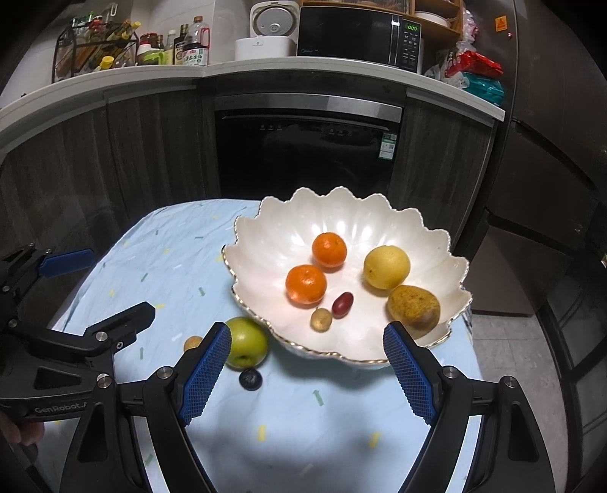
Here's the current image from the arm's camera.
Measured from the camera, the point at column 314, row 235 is 35.4 centimeters away.
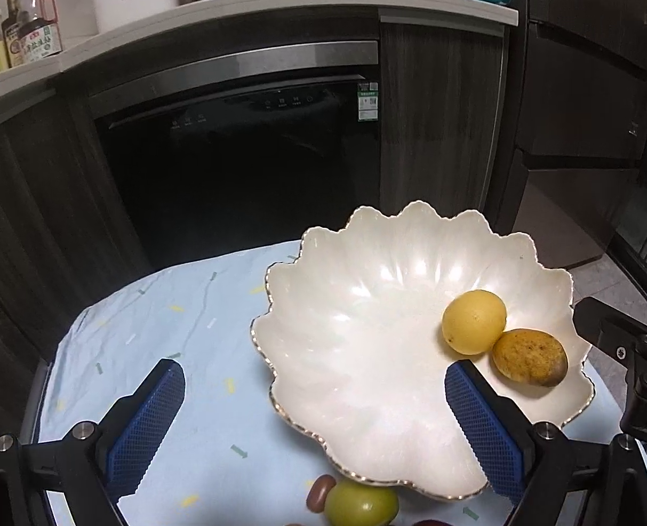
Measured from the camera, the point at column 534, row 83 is 55.2 centimeters away.
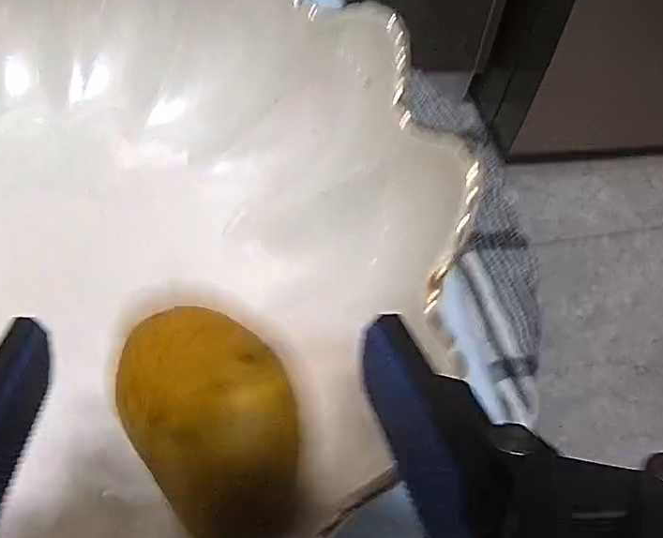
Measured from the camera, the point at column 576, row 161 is 91.3 centimeters away.
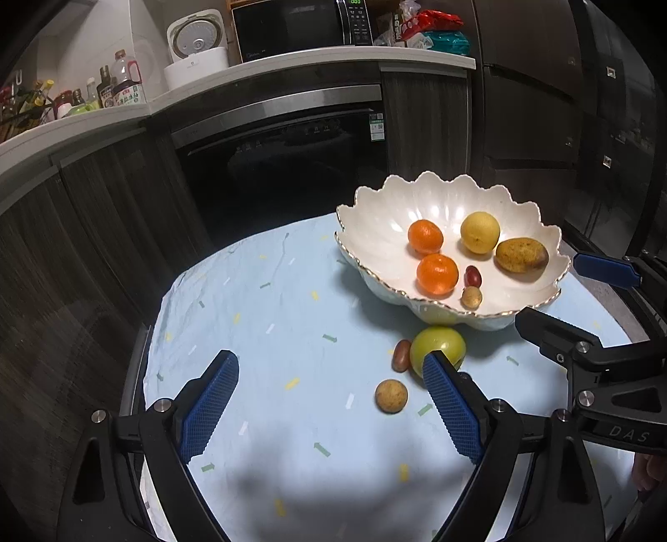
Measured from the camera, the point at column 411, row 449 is 16.2 centimeters away.
